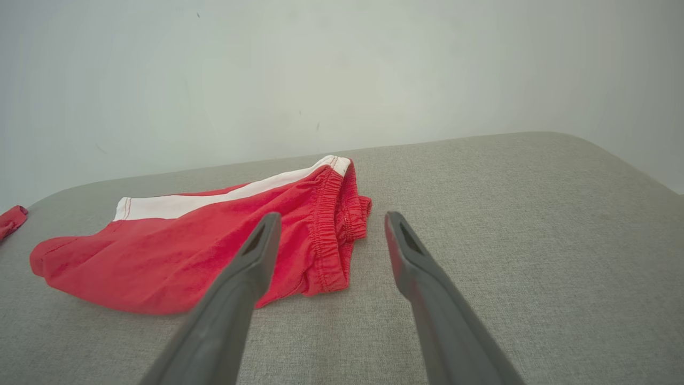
(1) depth of the spot at pixel column 178, row 71
(in centimetres) A rough figure will do. Digits only.
Solution: 51
(2) how far past the spot at pixel column 449, row 305 is the spot at pixel column 124, row 62, depth-wise
(in centimetres) A rough figure will do. Digits only.
Solution: 44
(3) Which has the larger distance to the camera, the spot at pixel column 75, row 264 or the spot at pixel column 337, row 330?
Solution: spot at pixel column 75, row 264
(4) How far back from the lens is the spot at pixel column 565, row 216, in centimetres? A rough figure will do. Digits only.
Solution: 24
